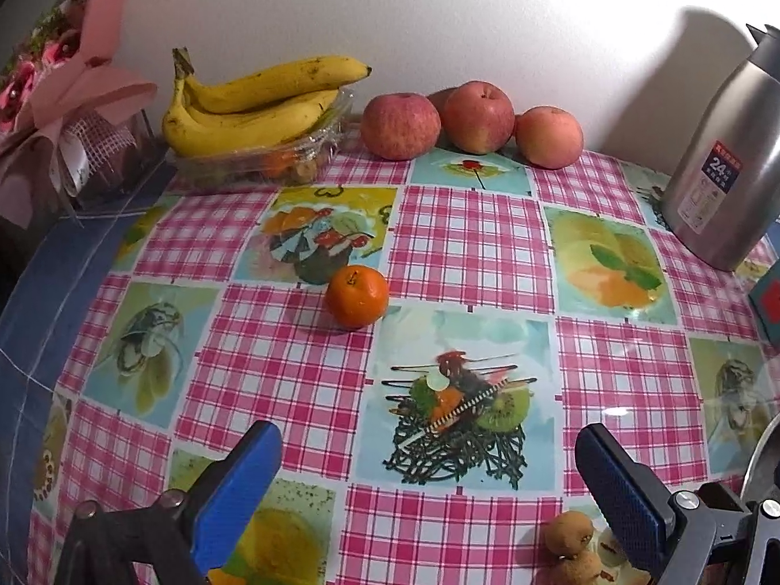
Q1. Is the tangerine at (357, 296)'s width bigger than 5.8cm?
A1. No.

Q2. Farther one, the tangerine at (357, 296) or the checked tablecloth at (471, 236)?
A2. checked tablecloth

